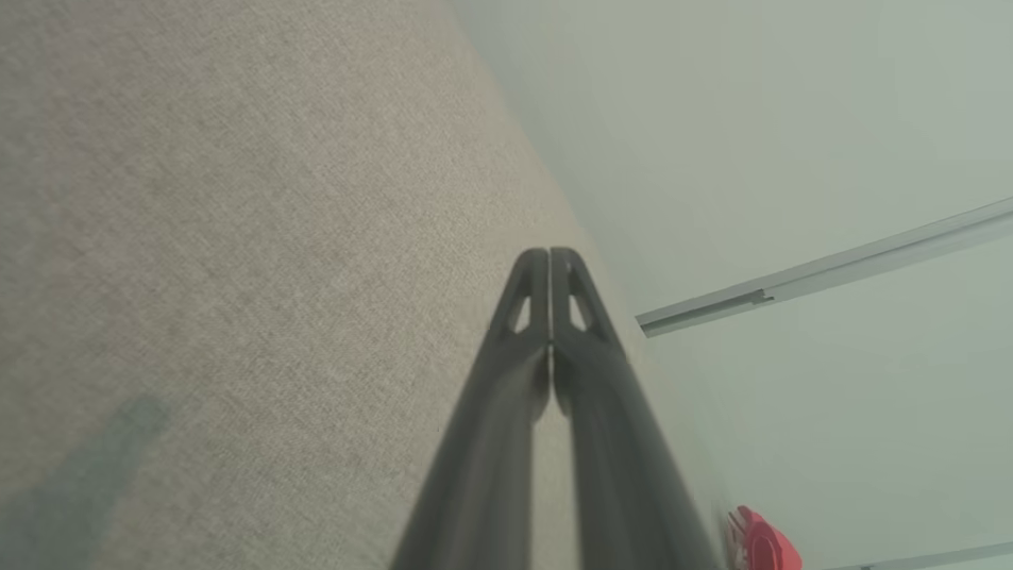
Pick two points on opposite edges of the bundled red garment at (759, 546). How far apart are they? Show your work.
Real size ≈ 5.3 cm
Endpoints: (738, 550), (789, 542)
Apparent size = √((789 − 738)² + (550 − 542)²) = 52 px
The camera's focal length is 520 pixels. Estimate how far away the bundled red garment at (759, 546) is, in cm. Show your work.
Distance = focal length × real size / apparent size = 520 × 5.3 / 52 = 53.0 cm
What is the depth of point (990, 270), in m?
0.84
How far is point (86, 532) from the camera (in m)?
0.11
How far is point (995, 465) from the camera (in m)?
1.09
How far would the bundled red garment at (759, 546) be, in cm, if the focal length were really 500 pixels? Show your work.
Distance = focal length × real size / apparent size = 500 × 5.3 / 52 = 51.0 cm
